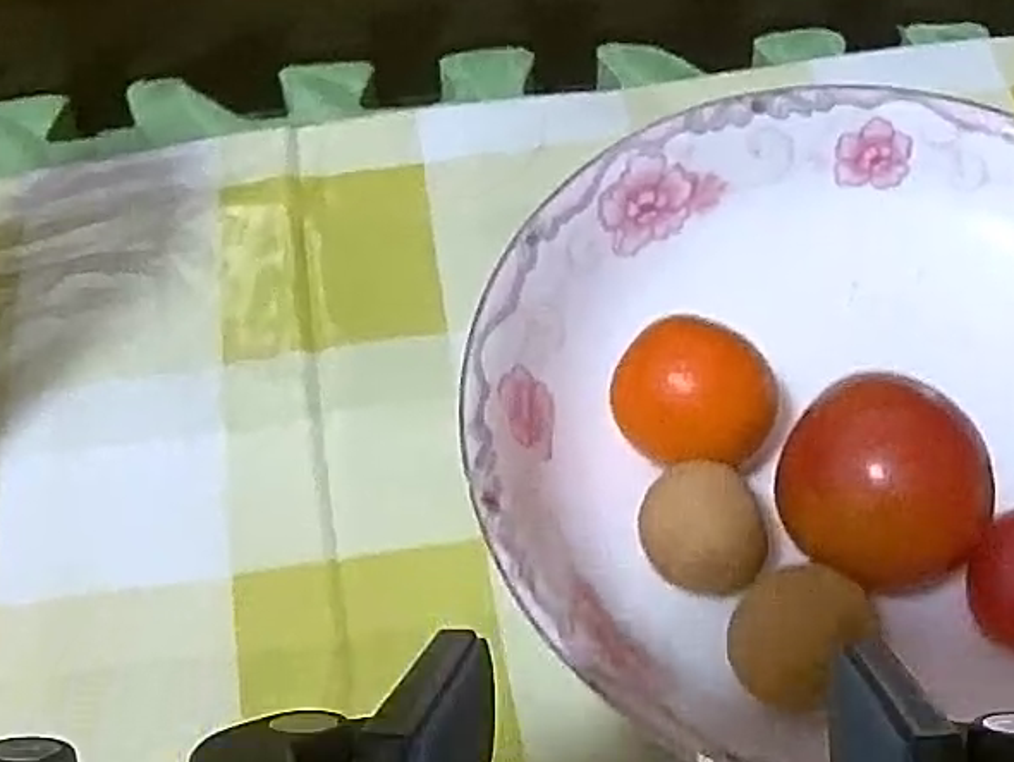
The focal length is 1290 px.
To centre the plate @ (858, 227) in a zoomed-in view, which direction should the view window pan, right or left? Right
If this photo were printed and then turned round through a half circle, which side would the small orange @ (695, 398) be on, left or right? Left
